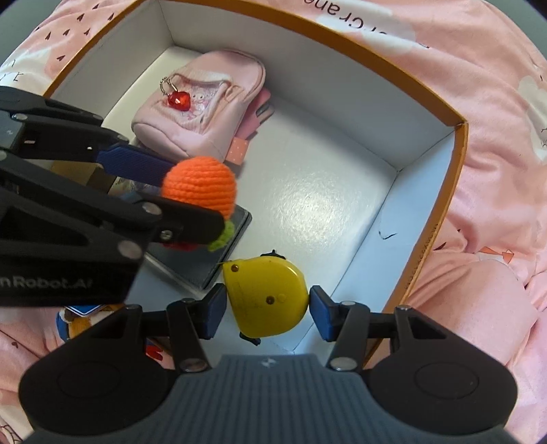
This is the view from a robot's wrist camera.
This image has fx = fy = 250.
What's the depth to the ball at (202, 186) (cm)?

11.8 cm.

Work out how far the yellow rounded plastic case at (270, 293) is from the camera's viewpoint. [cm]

13.6 cm.

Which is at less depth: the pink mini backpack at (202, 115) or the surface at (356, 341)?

The surface at (356, 341).

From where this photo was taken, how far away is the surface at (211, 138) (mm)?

174 mm.

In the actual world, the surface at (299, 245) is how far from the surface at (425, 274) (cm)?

12.3 cm.

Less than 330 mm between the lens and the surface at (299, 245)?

Yes.

